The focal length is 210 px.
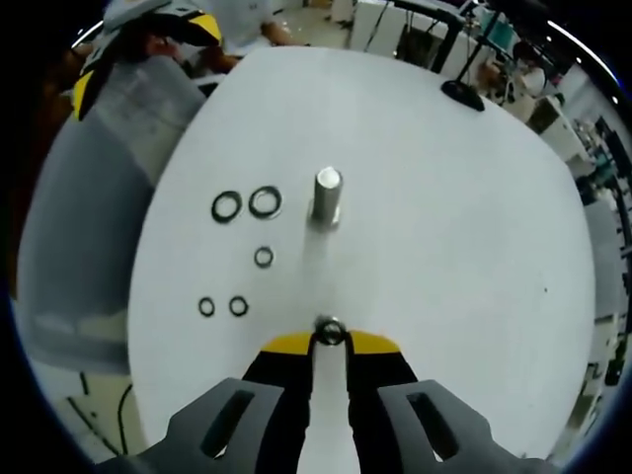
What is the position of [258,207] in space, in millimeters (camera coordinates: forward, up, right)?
(193, 32, -62)

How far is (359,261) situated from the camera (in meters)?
0.18

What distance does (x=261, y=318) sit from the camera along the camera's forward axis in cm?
16.5

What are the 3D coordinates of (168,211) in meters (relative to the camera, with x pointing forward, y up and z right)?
(0.188, 0.033, -0.174)

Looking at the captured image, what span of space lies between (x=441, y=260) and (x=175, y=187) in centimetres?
30.6

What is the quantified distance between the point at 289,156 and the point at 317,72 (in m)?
0.20

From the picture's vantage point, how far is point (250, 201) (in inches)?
7.62

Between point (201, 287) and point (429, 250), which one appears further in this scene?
point (429, 250)

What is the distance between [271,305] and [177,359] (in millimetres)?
121

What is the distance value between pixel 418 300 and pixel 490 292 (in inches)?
4.17

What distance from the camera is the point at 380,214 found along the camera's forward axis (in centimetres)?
19.7

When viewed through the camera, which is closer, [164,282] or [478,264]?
[164,282]

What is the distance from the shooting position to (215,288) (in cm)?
17.0

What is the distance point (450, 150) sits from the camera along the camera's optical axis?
9.16 inches

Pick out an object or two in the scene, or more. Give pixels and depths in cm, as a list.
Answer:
- small washer [330,332]: 12.3 cm

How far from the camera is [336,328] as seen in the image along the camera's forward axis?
0.410 feet

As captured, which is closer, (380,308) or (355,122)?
(380,308)

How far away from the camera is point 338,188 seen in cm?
13.2
